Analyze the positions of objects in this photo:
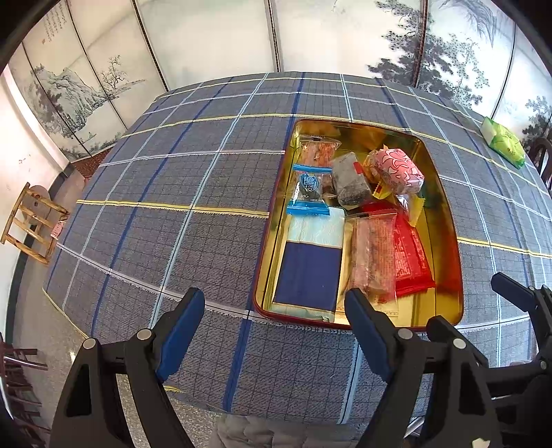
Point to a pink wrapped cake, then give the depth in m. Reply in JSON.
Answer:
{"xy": [397, 169], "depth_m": 0.168}

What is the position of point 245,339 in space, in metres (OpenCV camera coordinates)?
(-0.026, 0.096, 0.176)

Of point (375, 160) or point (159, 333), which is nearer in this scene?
point (159, 333)

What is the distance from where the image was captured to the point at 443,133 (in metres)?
0.30

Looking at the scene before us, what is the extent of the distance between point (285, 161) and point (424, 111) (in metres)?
0.42

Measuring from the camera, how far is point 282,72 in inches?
18.70

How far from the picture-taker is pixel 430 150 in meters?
0.27

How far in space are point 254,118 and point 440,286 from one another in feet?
1.26

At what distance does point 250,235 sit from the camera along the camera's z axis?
22.8cm

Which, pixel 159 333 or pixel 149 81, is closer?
pixel 159 333

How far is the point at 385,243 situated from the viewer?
0.17 meters

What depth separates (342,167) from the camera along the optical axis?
22.0 centimetres

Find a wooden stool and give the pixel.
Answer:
(31, 221)

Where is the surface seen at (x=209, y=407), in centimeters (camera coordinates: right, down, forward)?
(-6.1, 16.2, 14.3)

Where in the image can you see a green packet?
[504,141]

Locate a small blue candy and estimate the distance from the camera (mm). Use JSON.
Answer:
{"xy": [309, 190], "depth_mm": 206}

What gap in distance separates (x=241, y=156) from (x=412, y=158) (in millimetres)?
248

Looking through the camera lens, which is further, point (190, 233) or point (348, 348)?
point (190, 233)

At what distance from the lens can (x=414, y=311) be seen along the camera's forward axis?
6.49 inches

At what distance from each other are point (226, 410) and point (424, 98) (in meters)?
0.73

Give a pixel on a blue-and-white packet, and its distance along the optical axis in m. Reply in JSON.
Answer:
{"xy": [311, 262], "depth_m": 0.188}

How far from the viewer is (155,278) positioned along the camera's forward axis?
0.21 metres
